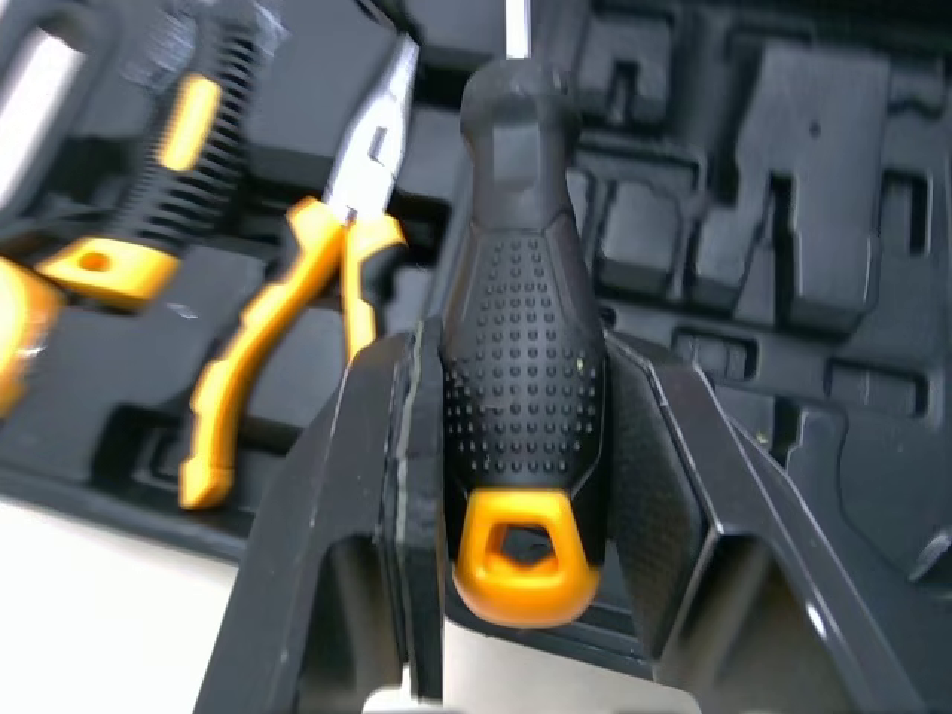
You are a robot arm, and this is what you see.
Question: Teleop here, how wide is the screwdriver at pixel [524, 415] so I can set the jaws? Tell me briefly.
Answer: The width across the screwdriver at pixel [524, 415] works out to 22 mm.

